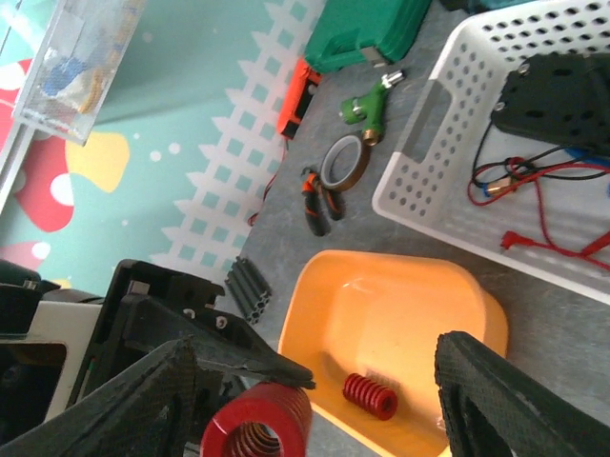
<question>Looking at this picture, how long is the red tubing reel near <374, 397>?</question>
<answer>55 mm</answer>
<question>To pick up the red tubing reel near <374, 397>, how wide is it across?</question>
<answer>28 mm</answer>
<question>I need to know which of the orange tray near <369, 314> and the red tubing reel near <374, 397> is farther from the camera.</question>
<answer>the orange tray</answer>
